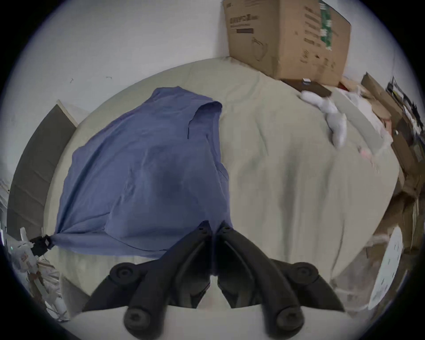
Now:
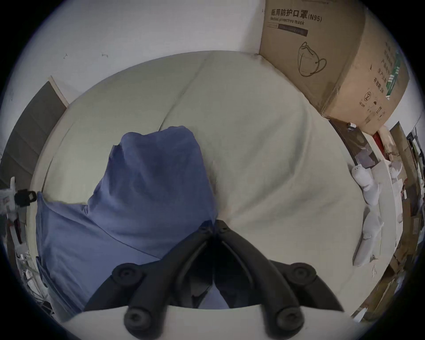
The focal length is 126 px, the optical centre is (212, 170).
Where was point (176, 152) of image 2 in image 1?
[186, 101]
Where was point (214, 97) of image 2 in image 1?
[200, 83]
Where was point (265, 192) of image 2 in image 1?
[233, 105]
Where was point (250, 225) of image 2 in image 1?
[228, 115]
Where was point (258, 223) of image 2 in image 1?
[231, 114]
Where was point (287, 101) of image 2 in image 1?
[245, 76]
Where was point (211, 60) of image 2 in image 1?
[194, 68]
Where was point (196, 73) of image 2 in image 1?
[187, 76]
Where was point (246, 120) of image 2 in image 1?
[219, 87]
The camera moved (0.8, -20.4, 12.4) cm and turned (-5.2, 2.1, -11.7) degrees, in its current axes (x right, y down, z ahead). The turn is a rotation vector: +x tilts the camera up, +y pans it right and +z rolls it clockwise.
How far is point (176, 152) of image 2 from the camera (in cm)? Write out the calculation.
Match in image 1: (186, 101)
Lens distortion: too large to triangulate
Depth ≈ 16.5 cm
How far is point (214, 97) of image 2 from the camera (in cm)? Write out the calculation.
Match in image 1: (200, 83)
Lens distortion: too large to triangulate
Depth ≈ 23.9 cm
